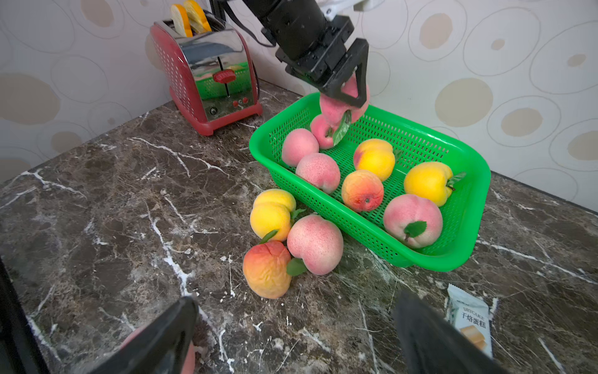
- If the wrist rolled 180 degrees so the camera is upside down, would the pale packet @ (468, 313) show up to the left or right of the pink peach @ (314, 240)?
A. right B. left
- B. left
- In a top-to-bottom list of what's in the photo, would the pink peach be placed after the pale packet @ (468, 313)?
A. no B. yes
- A. no
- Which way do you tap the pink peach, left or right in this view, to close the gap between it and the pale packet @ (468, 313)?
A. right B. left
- A. right
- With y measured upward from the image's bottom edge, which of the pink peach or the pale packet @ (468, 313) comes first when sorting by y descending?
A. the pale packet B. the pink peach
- B. the pink peach
